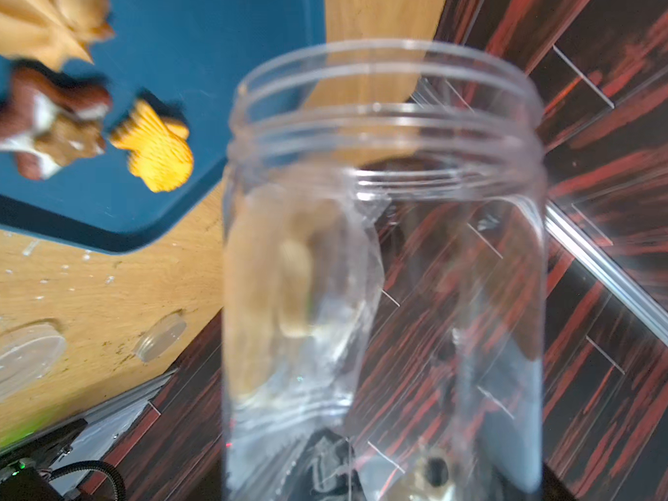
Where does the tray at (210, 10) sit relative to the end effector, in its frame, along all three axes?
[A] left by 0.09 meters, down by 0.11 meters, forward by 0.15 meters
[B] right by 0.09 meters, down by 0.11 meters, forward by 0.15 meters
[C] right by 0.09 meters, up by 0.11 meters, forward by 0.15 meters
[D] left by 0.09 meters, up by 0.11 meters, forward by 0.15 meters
[D] left by 0.09 meters, up by 0.11 meters, forward by 0.15 meters
